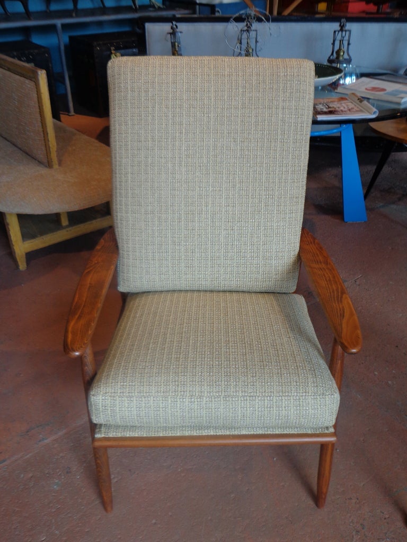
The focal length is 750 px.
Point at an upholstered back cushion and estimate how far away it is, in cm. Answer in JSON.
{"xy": [209, 171], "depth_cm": 219.6}
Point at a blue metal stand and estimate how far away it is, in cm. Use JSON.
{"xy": [348, 175], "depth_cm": 335.6}
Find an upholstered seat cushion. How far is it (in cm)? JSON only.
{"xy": [214, 367], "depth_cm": 198.3}
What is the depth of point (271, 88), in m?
2.134
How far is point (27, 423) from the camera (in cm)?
239.0
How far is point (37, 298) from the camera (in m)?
2.906
